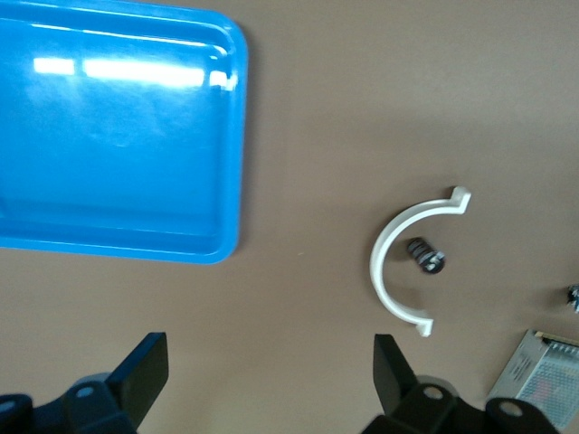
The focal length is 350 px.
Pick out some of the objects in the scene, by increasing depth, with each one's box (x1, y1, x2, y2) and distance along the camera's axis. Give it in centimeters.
- blue plastic tray: [0, 0, 247, 263]; 38.4 cm
- small black cylindrical part: [407, 238, 445, 274]; 39.5 cm
- white curved plastic part: [370, 186, 471, 337]; 40.0 cm
- metal power supply: [489, 330, 579, 430]; 46.8 cm

